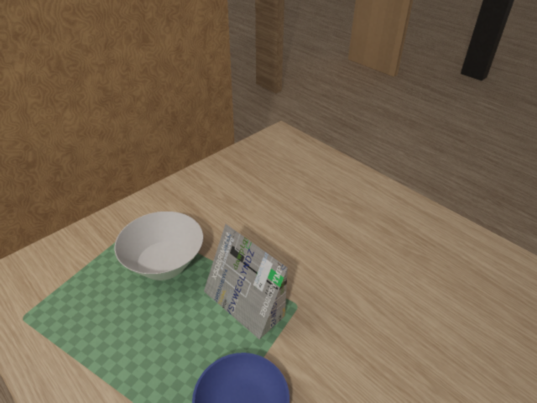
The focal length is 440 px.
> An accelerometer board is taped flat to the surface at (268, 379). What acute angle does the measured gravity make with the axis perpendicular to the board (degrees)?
40 degrees
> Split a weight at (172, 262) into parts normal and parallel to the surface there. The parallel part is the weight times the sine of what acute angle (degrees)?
0 degrees
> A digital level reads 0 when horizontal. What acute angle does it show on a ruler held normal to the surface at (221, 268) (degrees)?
26 degrees
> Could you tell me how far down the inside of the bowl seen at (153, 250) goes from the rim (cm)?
4.2 centimeters
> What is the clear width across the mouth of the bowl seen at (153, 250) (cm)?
12.5 centimeters
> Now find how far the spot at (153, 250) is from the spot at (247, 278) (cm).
18.6 centimeters
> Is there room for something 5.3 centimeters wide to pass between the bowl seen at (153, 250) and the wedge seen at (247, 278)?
No
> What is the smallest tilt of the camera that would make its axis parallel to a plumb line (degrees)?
49 degrees
